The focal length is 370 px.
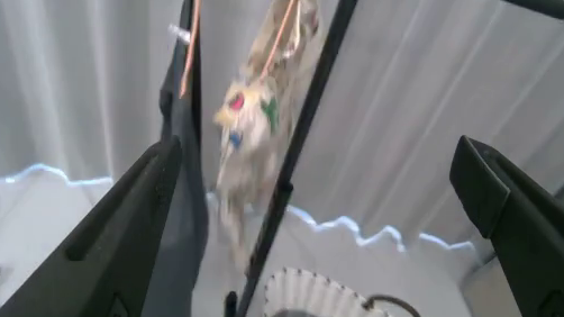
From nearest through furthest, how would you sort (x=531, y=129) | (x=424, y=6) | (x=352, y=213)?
1. (x=424, y=6)
2. (x=531, y=129)
3. (x=352, y=213)

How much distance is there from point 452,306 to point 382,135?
770 mm

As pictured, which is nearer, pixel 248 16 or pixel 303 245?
pixel 248 16

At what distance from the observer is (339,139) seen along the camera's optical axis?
131.1 cm

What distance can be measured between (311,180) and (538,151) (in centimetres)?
85.1

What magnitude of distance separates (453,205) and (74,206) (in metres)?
1.484

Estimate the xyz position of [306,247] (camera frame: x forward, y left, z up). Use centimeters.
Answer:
(144.6, -9.5, -35.5)

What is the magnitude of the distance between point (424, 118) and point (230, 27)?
0.704m

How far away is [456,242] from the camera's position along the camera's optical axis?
1.695 m

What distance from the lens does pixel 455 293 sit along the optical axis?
148.6 cm

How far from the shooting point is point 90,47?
1.086 metres

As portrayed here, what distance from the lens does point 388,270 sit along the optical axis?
1475mm

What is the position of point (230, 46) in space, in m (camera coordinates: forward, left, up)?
(1.043, 0.148, 0.323)

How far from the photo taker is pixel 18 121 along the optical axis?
1.278 metres

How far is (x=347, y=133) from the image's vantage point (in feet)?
4.220

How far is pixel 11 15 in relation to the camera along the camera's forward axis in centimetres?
102.7

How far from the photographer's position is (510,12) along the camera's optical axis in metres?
0.986

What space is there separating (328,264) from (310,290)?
0.572 m

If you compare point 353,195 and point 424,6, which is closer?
point 424,6

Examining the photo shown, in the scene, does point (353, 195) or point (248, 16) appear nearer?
point (248, 16)

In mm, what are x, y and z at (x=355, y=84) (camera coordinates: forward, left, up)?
(1159, -236, 238)

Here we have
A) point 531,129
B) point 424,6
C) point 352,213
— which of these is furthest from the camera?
point 352,213

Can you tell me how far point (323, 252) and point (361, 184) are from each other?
12.23 inches
